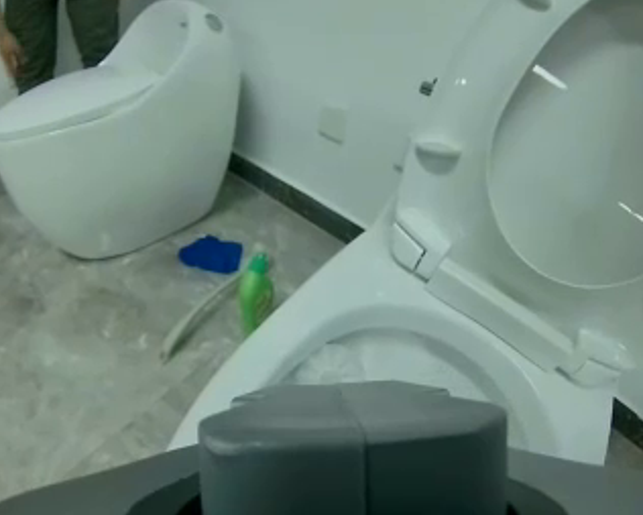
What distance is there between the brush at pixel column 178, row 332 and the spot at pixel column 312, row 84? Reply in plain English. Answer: As the crow flies, the brush at pixel column 178, row 332 to the spot at pixel column 312, row 84 is 694mm.
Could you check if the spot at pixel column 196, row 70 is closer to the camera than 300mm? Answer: No.
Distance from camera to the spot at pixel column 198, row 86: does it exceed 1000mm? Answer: No.
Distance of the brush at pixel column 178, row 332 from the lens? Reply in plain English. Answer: The brush at pixel column 178, row 332 is at a depth of 612mm.
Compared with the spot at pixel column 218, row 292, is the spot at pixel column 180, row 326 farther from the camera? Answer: No.
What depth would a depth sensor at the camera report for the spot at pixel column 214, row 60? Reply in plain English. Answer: The distance from the camera to the spot at pixel column 214, row 60 comes out to 658mm.
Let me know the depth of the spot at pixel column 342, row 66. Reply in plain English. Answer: The z-distance from the camera to the spot at pixel column 342, row 66 is 687mm.
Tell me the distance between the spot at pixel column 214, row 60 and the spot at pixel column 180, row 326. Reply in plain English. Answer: Measured in 3D, the distance from the spot at pixel column 214, row 60 to the spot at pixel column 180, row 326 is 621mm.
